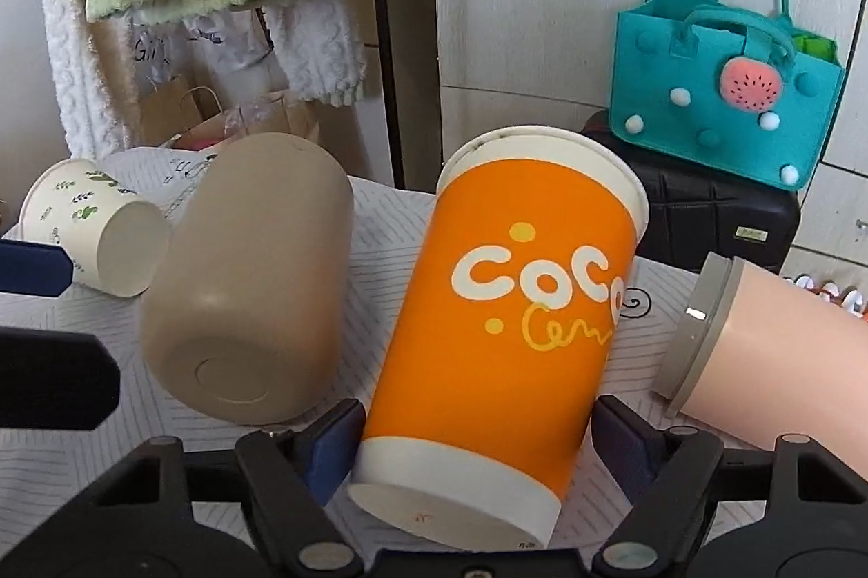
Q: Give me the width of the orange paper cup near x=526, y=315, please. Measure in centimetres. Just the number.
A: 6.3
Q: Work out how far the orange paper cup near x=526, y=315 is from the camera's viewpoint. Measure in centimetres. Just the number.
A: 13.8
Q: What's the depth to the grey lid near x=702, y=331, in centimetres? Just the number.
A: 15.6
